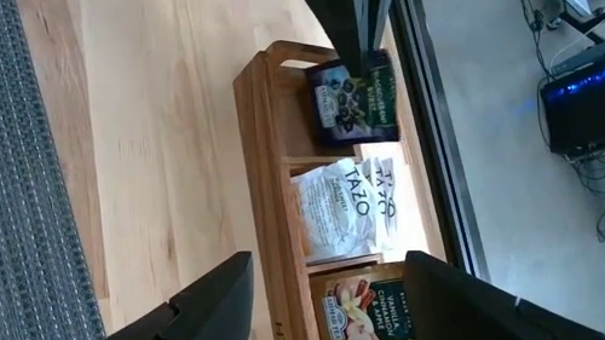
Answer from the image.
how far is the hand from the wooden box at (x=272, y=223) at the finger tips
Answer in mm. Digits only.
175
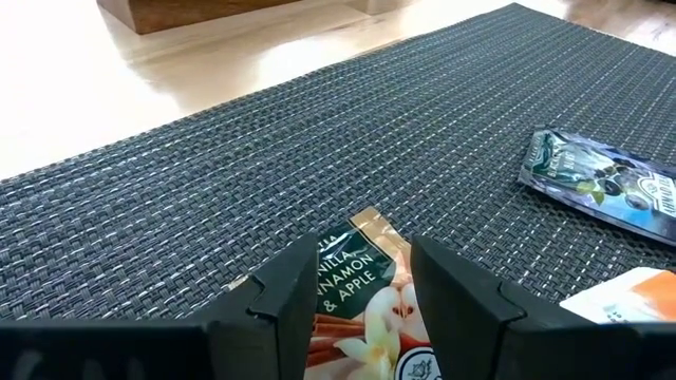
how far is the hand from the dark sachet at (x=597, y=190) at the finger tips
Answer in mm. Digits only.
132
